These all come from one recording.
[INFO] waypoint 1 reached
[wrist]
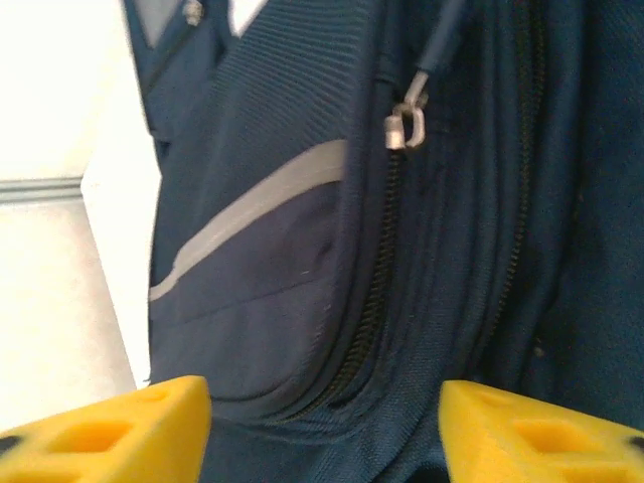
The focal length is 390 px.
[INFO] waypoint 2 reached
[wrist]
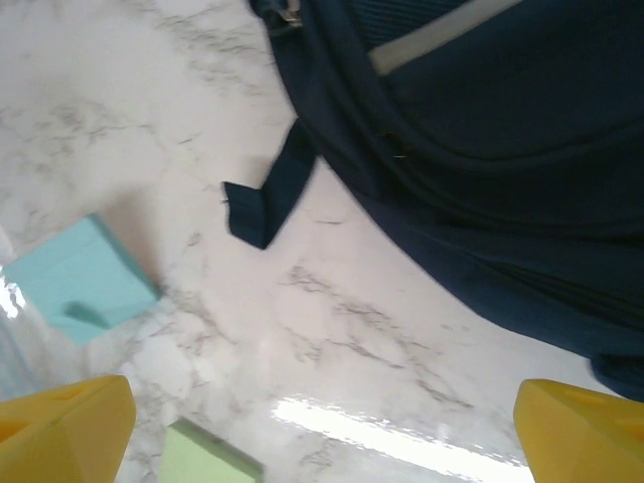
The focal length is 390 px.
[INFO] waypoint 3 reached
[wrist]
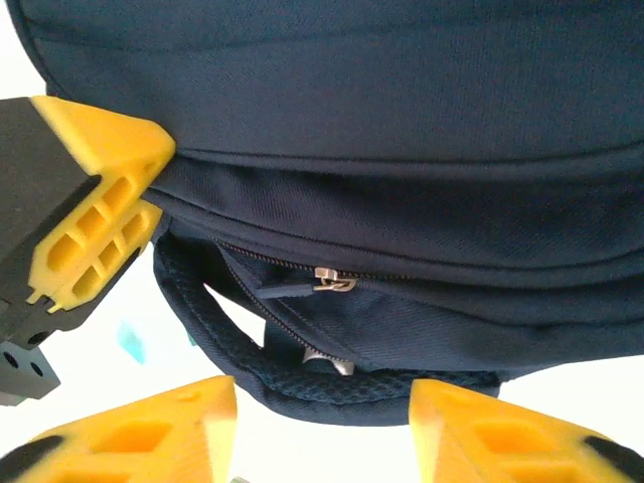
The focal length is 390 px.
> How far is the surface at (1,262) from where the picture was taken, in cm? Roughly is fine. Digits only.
9
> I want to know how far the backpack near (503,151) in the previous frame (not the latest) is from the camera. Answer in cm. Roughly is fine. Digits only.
12
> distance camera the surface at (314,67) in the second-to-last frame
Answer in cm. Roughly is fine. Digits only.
18
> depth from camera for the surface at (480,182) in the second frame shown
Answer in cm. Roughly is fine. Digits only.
14
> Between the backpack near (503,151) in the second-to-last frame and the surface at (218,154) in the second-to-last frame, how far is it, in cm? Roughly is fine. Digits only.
20
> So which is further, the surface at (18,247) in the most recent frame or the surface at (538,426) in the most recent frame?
surface at (18,247) in the most recent frame
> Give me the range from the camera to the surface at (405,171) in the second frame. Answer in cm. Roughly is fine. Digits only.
15
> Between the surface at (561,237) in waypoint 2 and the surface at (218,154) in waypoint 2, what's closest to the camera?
surface at (561,237) in waypoint 2
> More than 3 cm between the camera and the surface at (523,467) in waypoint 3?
Yes
